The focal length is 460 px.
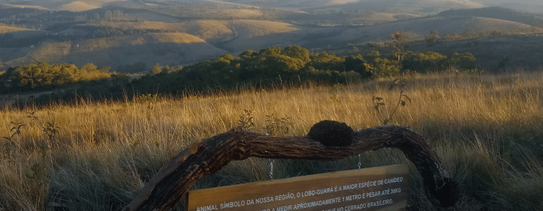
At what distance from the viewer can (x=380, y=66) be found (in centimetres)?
1646

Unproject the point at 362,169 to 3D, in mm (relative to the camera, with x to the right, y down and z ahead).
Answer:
(553, 389, 2819)

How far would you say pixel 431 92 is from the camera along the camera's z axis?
7.80m

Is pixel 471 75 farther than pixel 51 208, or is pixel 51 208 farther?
pixel 471 75

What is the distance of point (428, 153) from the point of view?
317 cm

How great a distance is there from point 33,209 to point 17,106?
43.6 ft

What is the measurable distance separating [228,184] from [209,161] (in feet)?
5.52

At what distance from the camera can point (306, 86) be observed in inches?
552

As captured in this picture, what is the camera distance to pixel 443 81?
35.8 ft

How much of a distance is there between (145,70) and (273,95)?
53.4 m

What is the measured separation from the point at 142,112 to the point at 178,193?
16.6 ft

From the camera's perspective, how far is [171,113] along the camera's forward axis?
22.3 feet

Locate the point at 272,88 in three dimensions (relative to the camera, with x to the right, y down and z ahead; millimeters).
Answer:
(26, -406, 11029)

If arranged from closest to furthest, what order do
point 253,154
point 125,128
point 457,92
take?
point 253,154, point 125,128, point 457,92

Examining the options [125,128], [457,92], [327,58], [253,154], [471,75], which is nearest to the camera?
[253,154]

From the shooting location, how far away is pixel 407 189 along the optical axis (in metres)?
3.11

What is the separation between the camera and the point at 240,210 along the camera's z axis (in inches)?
96.8

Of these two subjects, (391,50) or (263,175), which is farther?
(391,50)

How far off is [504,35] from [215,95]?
28.1 meters

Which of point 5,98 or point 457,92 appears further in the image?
point 5,98

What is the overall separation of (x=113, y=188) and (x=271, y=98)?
476 cm

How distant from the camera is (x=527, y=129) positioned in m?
4.86

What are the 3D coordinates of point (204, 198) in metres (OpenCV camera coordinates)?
(-0.34, 0.46, 2.33)
